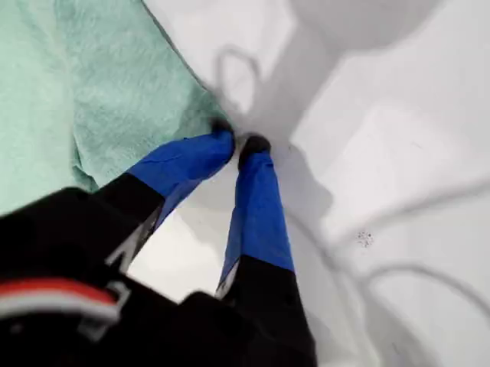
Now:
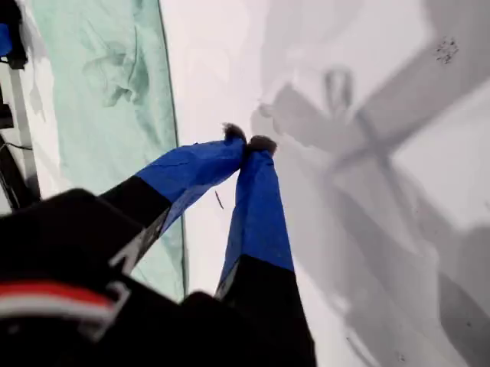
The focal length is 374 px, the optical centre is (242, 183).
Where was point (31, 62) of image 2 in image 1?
out of view
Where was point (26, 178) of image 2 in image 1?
out of view
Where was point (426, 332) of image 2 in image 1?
out of view
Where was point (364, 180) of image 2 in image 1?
[314, 305]
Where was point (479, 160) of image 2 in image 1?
[396, 304]
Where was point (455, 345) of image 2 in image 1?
out of view
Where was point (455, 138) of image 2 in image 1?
[379, 289]
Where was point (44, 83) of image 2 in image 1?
out of view
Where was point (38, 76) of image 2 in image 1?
out of view
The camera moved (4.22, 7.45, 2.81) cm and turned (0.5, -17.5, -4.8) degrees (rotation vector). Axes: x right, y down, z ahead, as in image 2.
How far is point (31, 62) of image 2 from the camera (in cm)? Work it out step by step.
In image 1: out of view, so can't triangulate
Depth ≈ 37.7 cm
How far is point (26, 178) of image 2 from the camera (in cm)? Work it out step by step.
In image 1: out of view, so can't triangulate
Depth ≈ 52.5 cm
